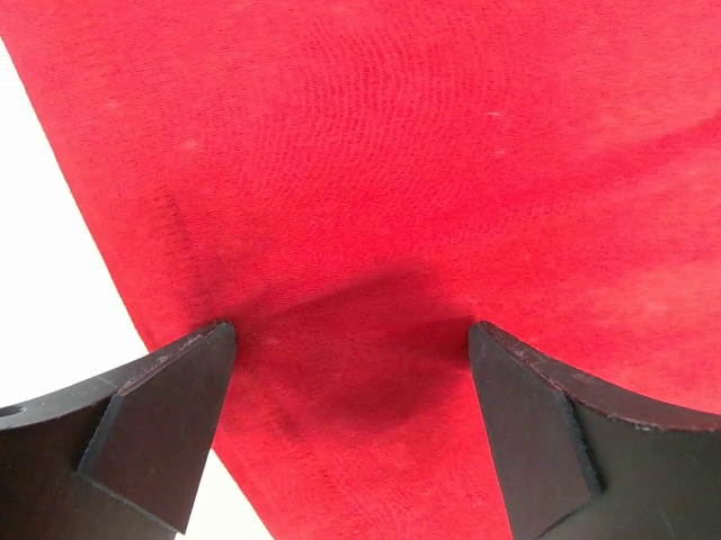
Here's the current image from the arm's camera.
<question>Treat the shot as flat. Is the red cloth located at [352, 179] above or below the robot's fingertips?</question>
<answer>Above.</answer>
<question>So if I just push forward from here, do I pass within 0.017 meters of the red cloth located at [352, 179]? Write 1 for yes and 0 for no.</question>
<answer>0</answer>
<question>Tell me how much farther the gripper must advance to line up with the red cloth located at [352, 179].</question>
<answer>0.03 meters.</answer>
